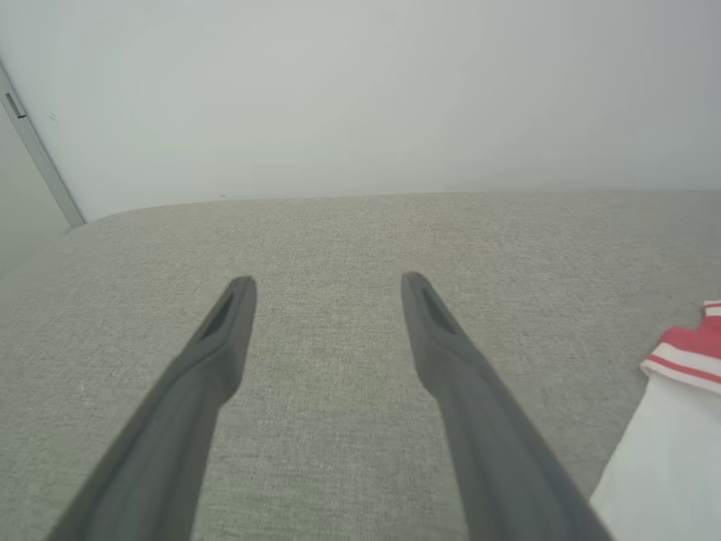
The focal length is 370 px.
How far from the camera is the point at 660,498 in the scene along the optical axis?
140 mm

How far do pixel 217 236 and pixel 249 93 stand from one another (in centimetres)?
26.0

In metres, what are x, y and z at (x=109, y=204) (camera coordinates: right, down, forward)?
(-0.444, -0.118, 0.626)

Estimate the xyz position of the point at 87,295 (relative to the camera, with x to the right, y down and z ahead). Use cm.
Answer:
(-21.0, 1.9, 27.3)

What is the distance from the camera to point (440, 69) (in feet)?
1.470

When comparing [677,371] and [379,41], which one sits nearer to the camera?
[677,371]

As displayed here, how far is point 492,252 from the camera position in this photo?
27.6cm

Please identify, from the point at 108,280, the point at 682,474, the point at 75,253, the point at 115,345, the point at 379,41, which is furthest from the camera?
the point at 379,41

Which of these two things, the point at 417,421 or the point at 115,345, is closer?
the point at 417,421

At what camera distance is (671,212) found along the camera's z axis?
1.006 ft

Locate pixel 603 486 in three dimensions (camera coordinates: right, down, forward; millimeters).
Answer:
(96, 85, 146)

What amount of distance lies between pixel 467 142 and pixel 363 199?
205 mm

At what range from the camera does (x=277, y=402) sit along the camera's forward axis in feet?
0.602

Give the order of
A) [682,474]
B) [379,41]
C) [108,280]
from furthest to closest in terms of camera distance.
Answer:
[379,41]
[108,280]
[682,474]

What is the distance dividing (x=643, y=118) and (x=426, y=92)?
0.279 metres

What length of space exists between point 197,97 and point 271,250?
0.338 metres

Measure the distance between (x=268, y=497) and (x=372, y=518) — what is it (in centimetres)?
4.3

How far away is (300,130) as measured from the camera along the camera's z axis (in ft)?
1.675

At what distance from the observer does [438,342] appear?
0.079m

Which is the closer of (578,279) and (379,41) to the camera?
(578,279)

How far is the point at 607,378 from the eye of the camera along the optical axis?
18.3cm

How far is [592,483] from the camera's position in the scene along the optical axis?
0.481ft

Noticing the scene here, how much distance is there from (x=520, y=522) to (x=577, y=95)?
1.756 feet
